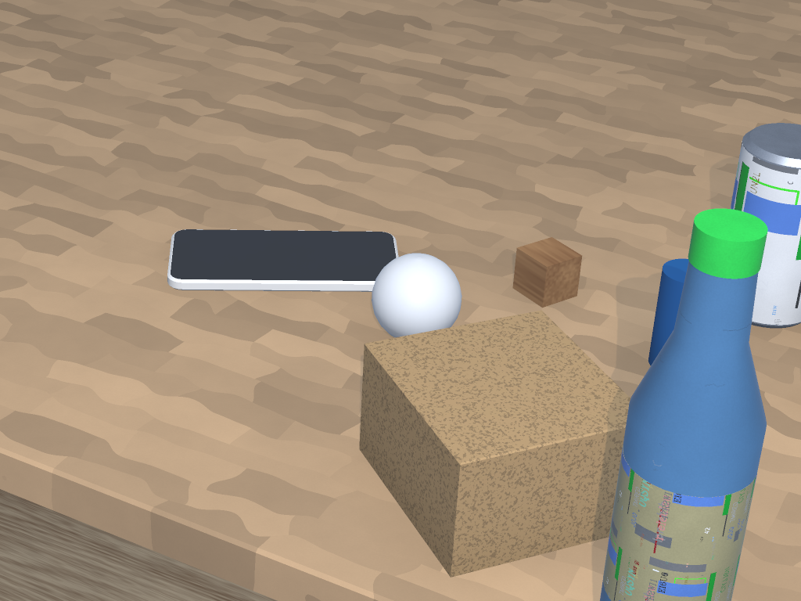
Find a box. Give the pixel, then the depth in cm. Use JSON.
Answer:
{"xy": [493, 438], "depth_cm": 77.5}

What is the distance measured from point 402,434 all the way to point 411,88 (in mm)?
601

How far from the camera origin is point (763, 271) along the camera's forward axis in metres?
1.007

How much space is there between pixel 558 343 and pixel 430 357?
2.89 inches

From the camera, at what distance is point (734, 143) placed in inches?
50.92

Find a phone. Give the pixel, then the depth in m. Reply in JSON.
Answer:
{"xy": [278, 260], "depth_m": 1.058}

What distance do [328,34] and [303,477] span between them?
703 mm

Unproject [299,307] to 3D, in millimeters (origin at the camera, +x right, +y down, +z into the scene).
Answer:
(-66, 4, 1021)

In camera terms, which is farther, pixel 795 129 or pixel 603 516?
pixel 795 129

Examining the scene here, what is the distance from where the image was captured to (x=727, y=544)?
688 millimetres

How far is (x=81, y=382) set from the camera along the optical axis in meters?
0.930

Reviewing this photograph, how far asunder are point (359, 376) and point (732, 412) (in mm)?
339

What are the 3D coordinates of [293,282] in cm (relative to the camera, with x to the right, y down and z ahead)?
(-7.1, -1.2, 103.5)

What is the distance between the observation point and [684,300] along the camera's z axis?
0.652 m

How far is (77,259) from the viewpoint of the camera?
1.062 meters

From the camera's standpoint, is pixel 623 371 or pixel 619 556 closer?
pixel 619 556

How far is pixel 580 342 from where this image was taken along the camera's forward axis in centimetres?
100.1

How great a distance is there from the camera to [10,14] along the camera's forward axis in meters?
1.471

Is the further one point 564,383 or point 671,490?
point 564,383
